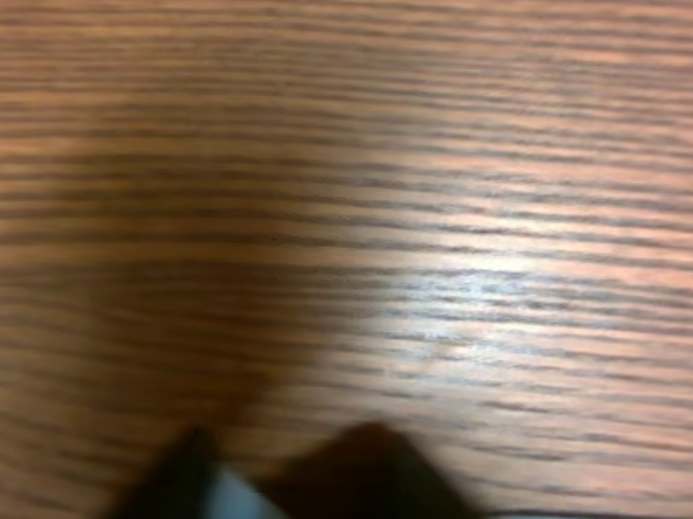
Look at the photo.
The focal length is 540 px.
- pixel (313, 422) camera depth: 9.9 centimetres
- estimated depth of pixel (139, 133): 10.0 centimetres
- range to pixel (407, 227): 10.1 centimetres
